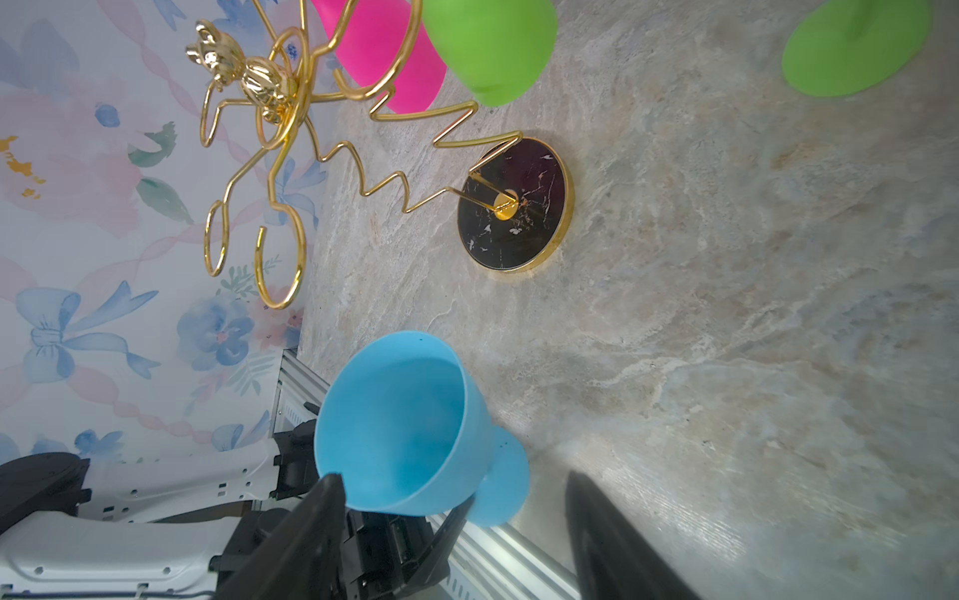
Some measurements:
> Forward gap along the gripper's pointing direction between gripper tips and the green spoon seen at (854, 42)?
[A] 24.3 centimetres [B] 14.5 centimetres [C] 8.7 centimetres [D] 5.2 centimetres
[A]
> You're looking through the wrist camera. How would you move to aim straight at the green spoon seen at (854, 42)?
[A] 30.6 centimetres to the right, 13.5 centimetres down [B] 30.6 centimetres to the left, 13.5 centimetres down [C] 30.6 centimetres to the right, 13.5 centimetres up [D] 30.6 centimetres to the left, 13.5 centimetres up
[C]
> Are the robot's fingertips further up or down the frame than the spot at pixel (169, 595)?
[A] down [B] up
[B]
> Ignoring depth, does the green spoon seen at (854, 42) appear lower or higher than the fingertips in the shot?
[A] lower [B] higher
[B]
